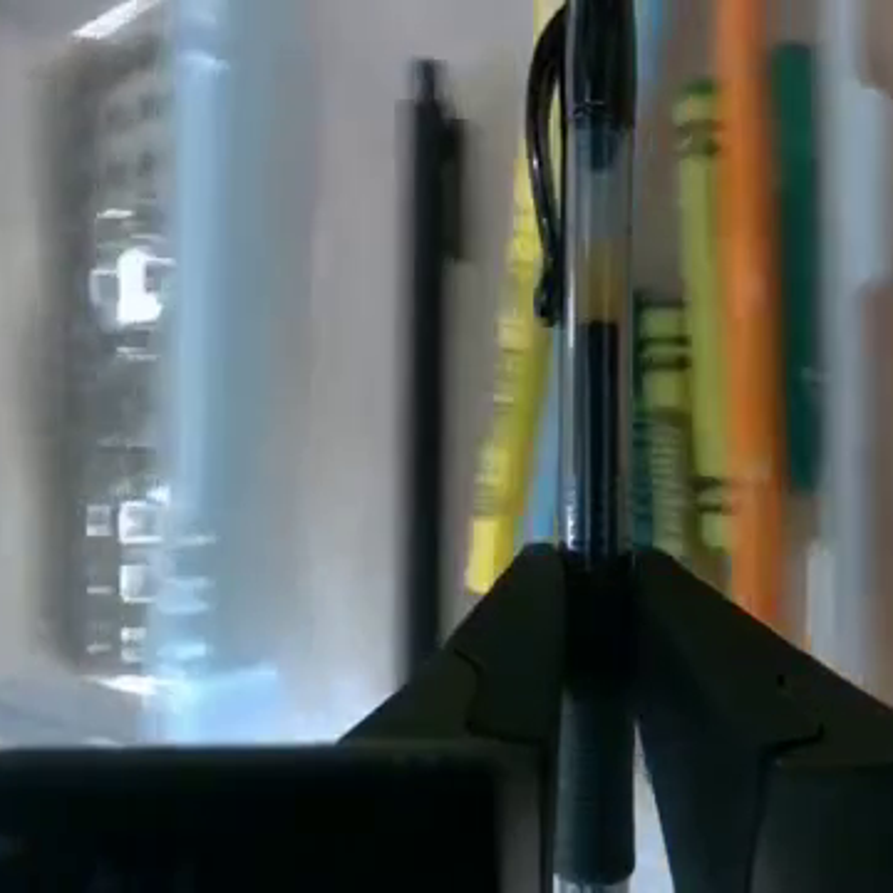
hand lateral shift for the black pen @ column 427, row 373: left by 3 cm
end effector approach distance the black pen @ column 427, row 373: 7 cm
